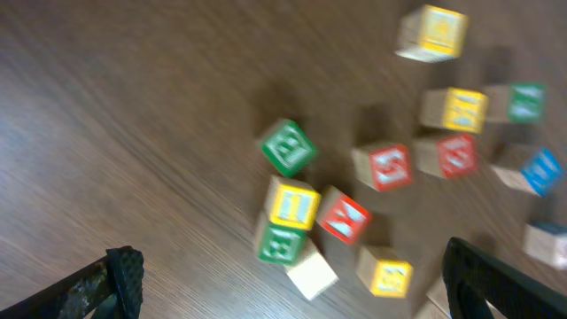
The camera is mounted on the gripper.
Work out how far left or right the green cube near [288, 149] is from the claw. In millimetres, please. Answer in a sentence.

In the left-right direction, the green cube near [288, 149] is displaced from the claw by 4 millimetres to the right.

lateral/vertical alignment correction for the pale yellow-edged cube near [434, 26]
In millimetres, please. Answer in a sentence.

In the plane perpendicular to the gripper's axis, the tool must move to align with the pale yellow-edged cube near [434, 26] by 113 millimetres to the right and 68 millimetres up.

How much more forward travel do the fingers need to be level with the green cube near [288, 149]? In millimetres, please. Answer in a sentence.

The approach-axis offset between the TCP and the green cube near [288, 149] is 118 millimetres.

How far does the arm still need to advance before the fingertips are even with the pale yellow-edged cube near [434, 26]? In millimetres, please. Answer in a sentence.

Measured along the approach axis, the fingertips are short of the pale yellow-edged cube near [434, 26] by 165 millimetres.

